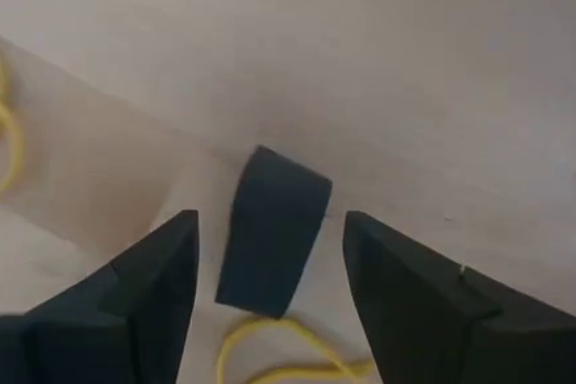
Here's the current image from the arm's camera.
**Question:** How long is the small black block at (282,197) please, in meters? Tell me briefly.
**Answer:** Physically, the small black block at (282,197) is about 0.05 m in length.

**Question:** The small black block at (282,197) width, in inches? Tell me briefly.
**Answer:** The small black block at (282,197) measures 1 in across.

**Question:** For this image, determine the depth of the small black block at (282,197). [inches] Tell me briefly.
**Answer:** The small black block at (282,197) is at a depth of 5 in.

